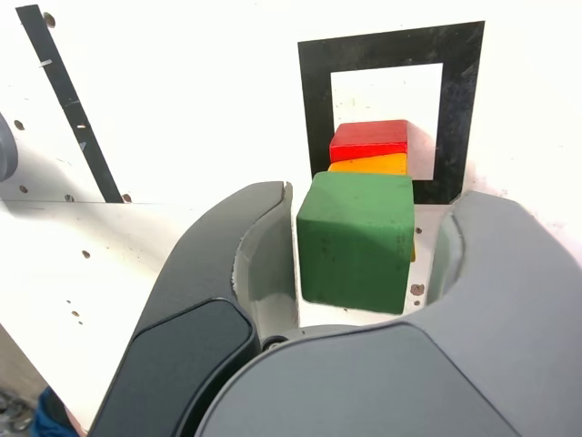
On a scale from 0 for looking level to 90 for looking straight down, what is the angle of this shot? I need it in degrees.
54 degrees
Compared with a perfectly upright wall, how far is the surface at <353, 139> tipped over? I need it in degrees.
1 degree
